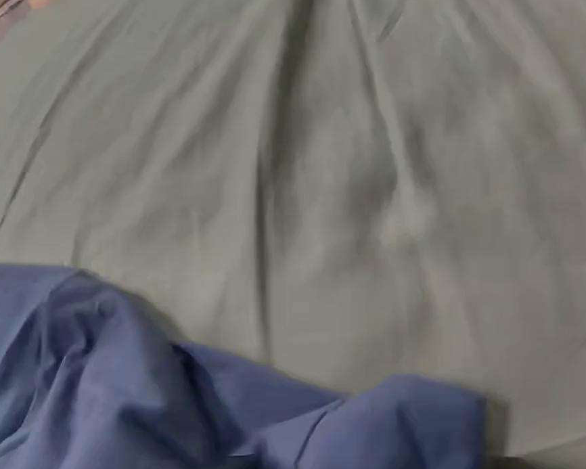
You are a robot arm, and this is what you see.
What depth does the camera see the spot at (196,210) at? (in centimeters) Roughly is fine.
Roughly 16 centimeters
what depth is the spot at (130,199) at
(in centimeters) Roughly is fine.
Roughly 18 centimeters
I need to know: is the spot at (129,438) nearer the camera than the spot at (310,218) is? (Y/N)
Y
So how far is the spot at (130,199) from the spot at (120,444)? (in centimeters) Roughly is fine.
Roughly 11 centimeters
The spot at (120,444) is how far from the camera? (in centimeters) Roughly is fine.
Roughly 11 centimeters
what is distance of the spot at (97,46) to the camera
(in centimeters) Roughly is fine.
Roughly 30 centimeters
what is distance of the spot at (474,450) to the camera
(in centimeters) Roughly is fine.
Roughly 9 centimeters
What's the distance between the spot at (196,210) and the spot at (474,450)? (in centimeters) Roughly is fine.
Roughly 14 centimeters
